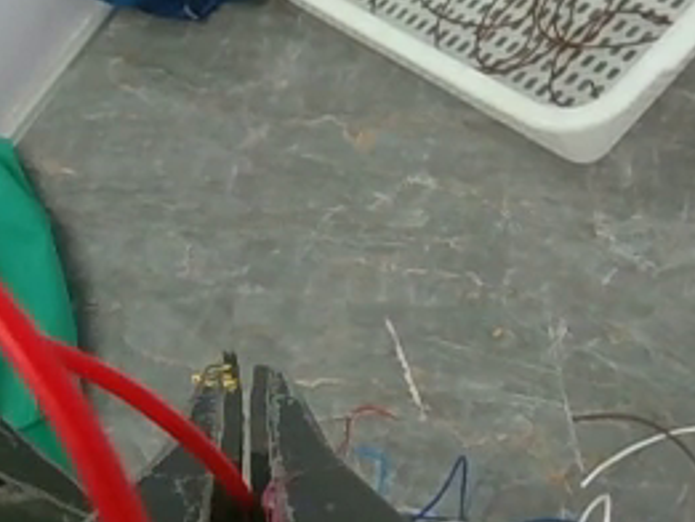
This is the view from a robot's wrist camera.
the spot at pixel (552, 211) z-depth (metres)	0.622
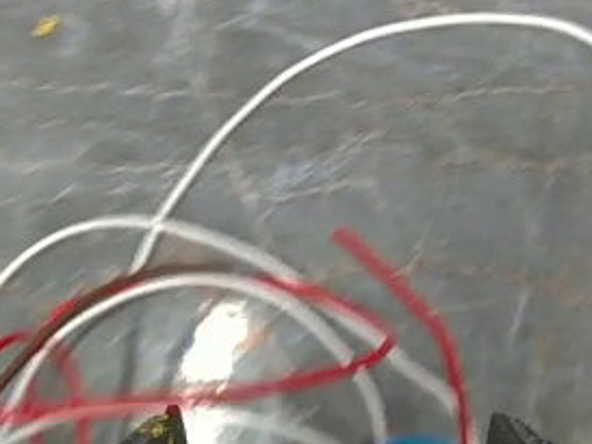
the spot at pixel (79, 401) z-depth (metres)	0.196
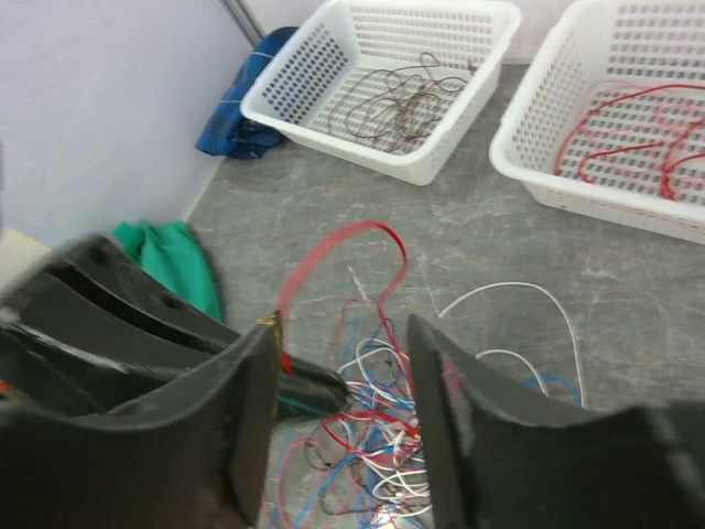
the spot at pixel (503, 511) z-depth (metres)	0.063
